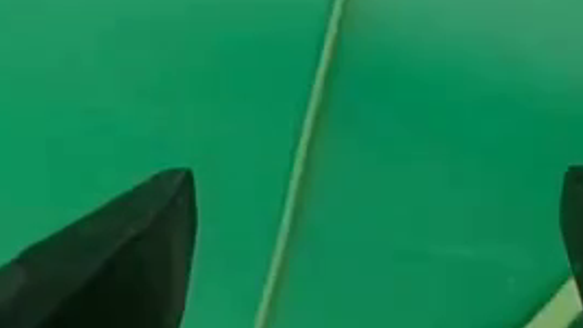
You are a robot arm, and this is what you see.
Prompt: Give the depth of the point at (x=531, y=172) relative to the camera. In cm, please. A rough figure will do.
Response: 31 cm

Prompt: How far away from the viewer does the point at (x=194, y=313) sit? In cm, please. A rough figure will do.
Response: 34 cm

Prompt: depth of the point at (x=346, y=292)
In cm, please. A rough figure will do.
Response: 33 cm

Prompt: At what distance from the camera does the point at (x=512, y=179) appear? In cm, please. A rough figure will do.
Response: 32 cm

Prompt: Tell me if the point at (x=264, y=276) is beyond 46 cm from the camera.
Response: No

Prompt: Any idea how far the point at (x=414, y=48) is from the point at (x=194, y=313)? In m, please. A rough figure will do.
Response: 0.16 m

